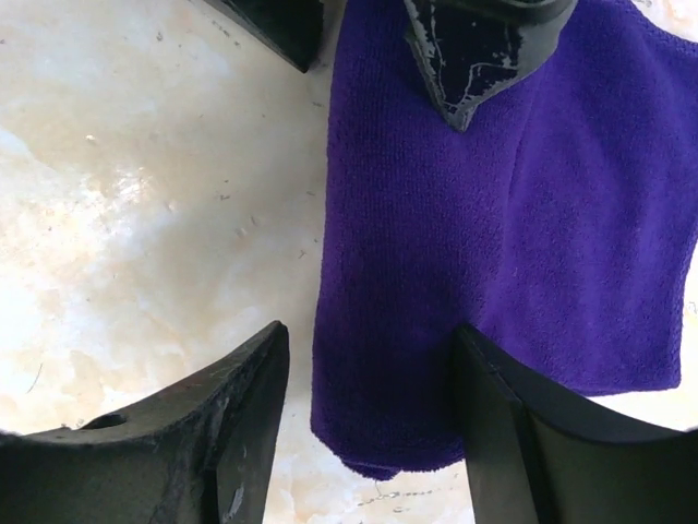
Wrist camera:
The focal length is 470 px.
Could you estimate how far point (443, 228) is from the camera? Reply in plain English.
Answer: About 12.6 cm from the camera.
Which is the more distant of point (161, 479) and point (657, 242)? Reply in plain English.
Answer: Point (657, 242), it's more distant.
Find the depth of point (28, 51). Reply in plain English.
Answer: The depth is 13.1 cm.
